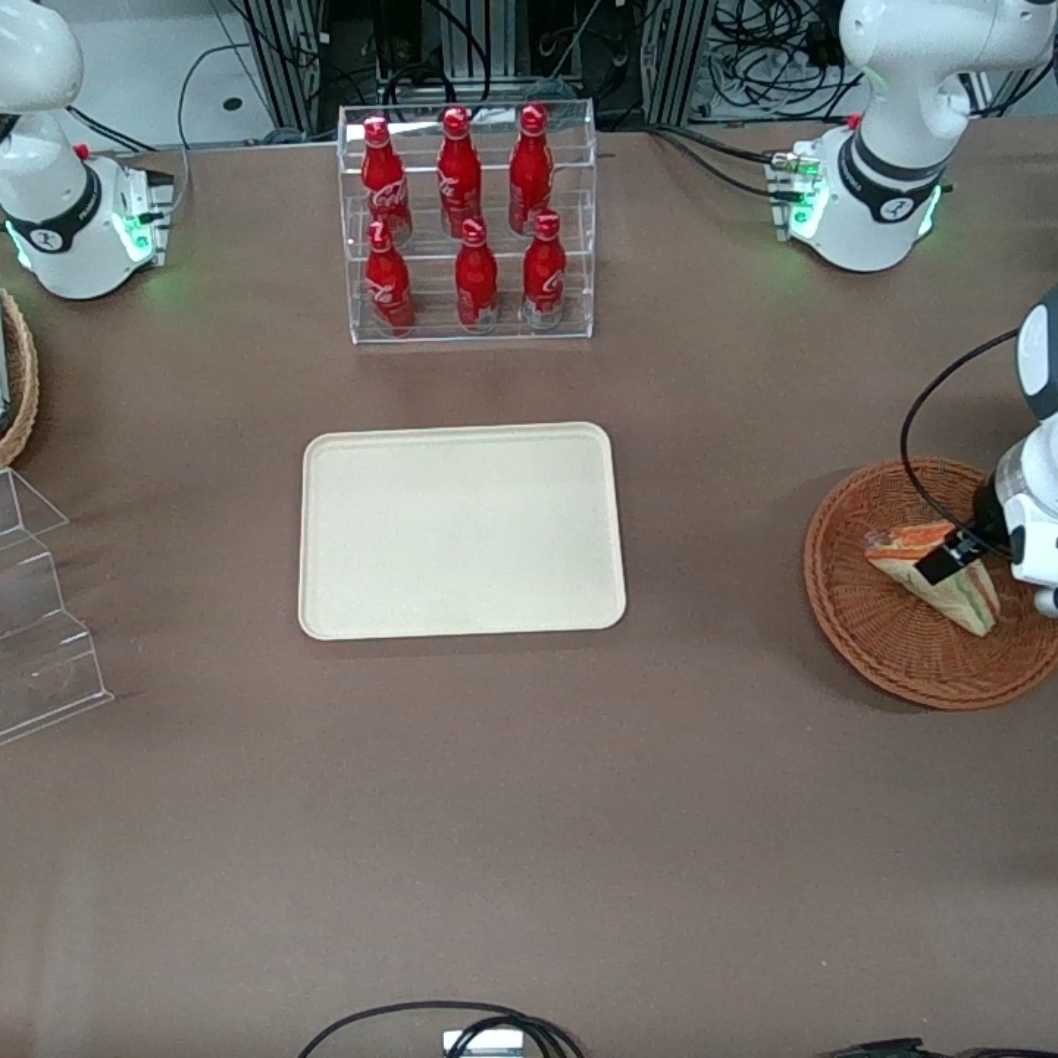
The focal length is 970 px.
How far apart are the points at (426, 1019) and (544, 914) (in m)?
0.152
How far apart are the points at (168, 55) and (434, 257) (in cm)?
152.9
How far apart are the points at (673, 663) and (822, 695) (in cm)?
16.2
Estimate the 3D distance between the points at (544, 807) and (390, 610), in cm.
27.8
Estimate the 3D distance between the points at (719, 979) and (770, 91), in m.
1.973
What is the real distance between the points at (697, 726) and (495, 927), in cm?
29.9
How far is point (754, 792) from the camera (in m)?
1.020
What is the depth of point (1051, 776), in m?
1.013
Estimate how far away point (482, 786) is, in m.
1.034
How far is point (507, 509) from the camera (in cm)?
115.4
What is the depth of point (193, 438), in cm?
121.5
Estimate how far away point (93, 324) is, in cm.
129.2
